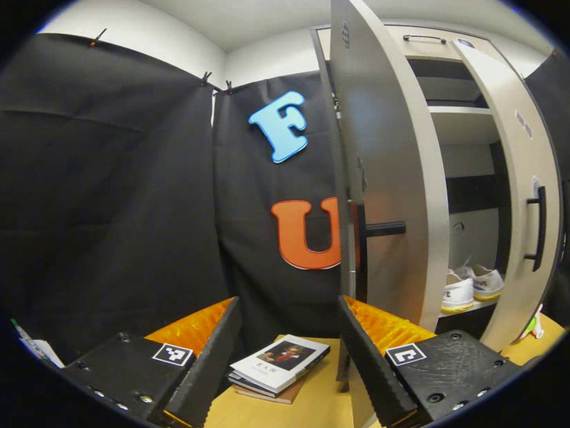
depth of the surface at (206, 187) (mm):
931
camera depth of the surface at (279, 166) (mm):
920
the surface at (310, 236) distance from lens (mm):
870
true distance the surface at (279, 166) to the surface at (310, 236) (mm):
360
